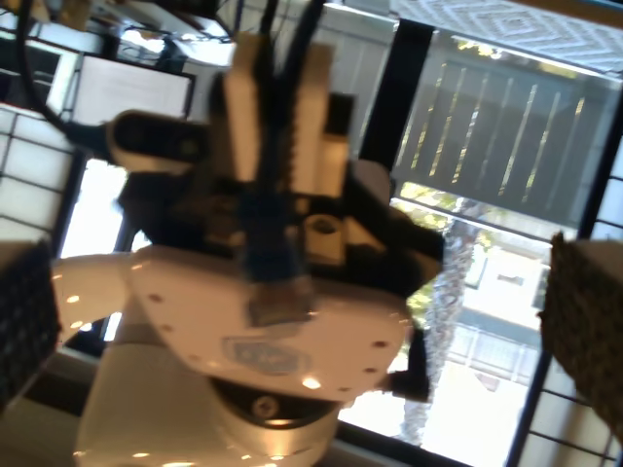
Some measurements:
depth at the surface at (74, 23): 179 cm
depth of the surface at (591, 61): 217 cm
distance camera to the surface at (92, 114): 206 cm
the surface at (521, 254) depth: 258 cm
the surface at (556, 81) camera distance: 257 cm
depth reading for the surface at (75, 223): 222 cm
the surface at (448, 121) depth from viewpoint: 268 cm
